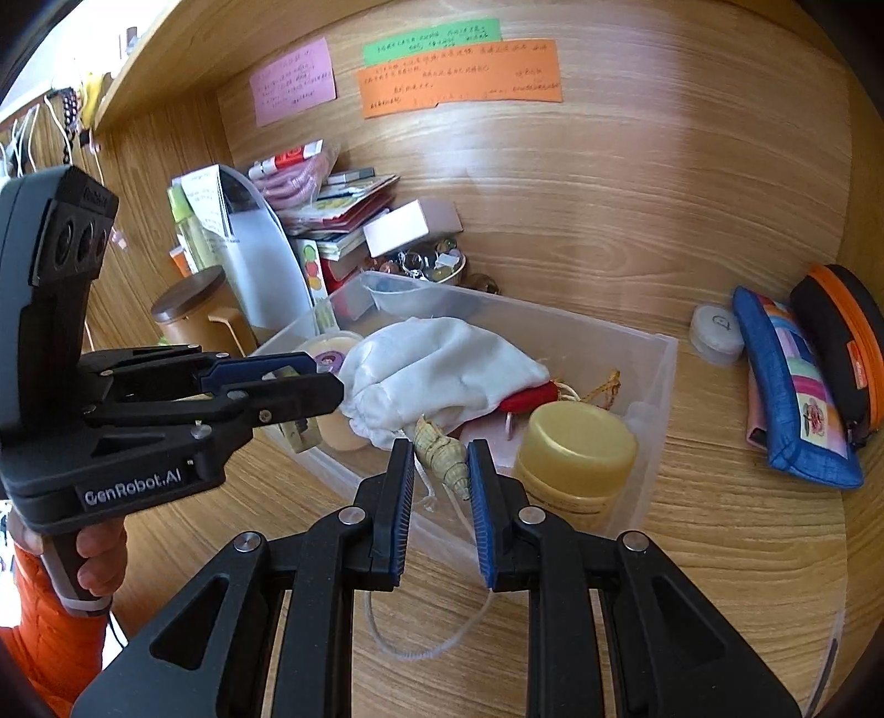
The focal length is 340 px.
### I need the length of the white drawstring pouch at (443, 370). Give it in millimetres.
95 mm

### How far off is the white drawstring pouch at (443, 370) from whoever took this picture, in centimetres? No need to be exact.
16 cm

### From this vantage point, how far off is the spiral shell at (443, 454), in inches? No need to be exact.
5 in

